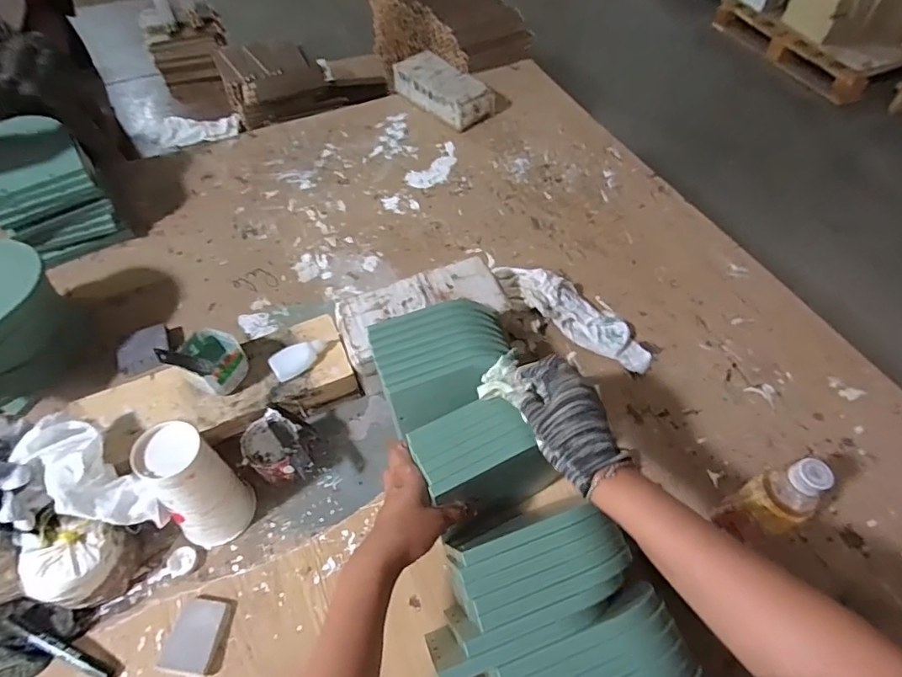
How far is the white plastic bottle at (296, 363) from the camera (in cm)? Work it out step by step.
Edges: (272, 373), (325, 342)
Actual size ≈ 7.8 cm
Size in pixels = √((325 - 272)² + (373 - 342)²) = 61 px
Focal length ≈ 500 px
Distance = focal length × actual size / size in pixels = 500 × 7.8 / 61 = 63.9 cm
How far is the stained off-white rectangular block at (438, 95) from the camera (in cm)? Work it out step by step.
Edges: (397, 62), (486, 118)
Actual size ≈ 22.1 cm
Size in pixels = √((486 - 397)² + (118 - 62)²) = 105 px
Distance = focal length × actual size / size in pixels = 500 × 22.1 / 105 = 105.2 cm
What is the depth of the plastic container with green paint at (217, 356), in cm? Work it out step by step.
Edges: (197, 331), (237, 387)
Actual size ≈ 8.6 cm
Size in pixels = √((237 - 197)² + (387 - 331)²) = 69 px
Distance = focal length × actual size / size in pixels = 500 × 8.6 / 69 = 62.3 cm
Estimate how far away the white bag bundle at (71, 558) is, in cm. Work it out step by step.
Edges: (17, 564), (136, 564)
Actual size ≈ 12.6 cm
Size in pixels = 136 - 17 = 119 px
Distance = focal length × actual size / size in pixels = 500 × 12.6 / 119 = 52.9 cm
